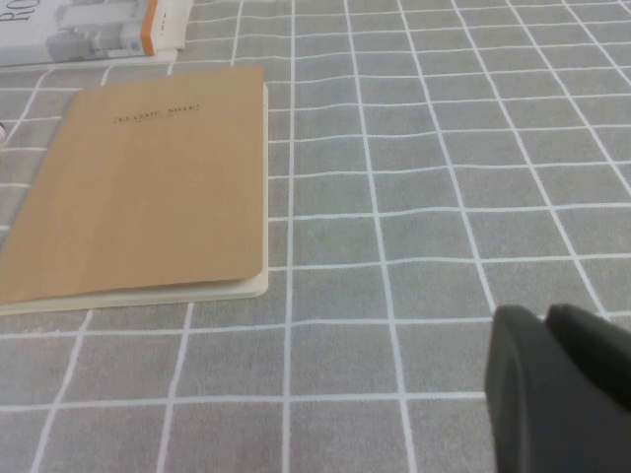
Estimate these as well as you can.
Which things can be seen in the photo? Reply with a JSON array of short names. ["brown notebook", "printed item with a picture on it", "grey tiled surface", "dark gripper part", "small pale object at the left edge"]
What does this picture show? A brown-covered notebook lies on a grey tiled surface with pale grid lines, with part of a printed item behind it and a dark gripper part at the lower right.
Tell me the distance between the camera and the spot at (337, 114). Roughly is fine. 16 inches.
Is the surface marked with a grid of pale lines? Yes, it is.
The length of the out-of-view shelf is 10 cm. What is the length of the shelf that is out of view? The shelf is 10 cm long.
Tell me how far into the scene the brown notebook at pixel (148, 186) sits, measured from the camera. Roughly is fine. 14 inches.
